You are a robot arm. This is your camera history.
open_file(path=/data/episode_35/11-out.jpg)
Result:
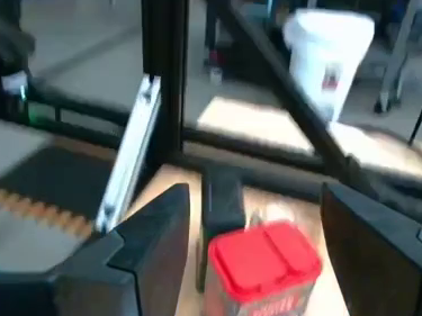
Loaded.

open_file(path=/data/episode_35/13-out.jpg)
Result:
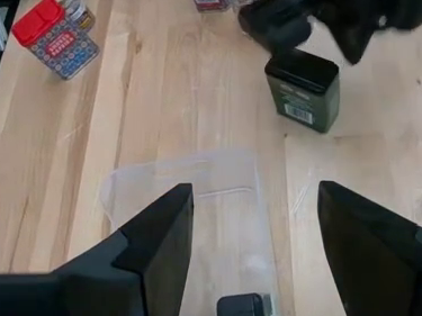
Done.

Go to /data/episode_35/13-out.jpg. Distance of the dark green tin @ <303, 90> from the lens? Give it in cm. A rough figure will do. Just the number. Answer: 30
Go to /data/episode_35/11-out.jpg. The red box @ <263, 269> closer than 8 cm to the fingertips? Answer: no
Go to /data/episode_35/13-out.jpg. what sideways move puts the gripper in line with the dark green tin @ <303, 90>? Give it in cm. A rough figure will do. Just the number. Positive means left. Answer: -6
